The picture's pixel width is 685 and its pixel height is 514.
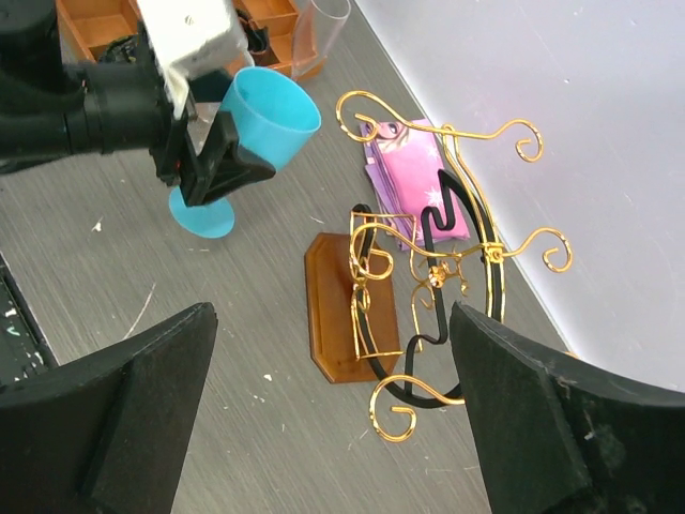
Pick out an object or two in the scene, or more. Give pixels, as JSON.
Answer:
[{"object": "gold wire rack", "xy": [428, 268]}]

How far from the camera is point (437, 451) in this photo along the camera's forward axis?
0.602 m

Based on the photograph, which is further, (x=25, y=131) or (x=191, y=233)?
(x=191, y=233)

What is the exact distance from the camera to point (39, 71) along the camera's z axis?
8.31 inches

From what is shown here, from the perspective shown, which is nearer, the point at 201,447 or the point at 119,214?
the point at 201,447

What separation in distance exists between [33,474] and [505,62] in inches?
30.72

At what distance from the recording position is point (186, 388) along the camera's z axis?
12.3cm

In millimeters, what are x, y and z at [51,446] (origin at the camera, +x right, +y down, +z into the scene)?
(-45, 29, 65)

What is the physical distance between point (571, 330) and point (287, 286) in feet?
1.817

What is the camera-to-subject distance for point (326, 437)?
544 millimetres

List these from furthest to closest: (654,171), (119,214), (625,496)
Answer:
(654,171), (119,214), (625,496)

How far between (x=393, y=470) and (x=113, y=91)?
540 mm

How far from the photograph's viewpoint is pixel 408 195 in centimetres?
69.0

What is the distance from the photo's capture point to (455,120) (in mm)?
794

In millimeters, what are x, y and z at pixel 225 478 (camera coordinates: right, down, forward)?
(-129, 249, 481)

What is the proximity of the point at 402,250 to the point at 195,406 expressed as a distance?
1.869 ft

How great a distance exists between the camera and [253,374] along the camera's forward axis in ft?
1.741

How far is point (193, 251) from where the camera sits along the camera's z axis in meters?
0.548
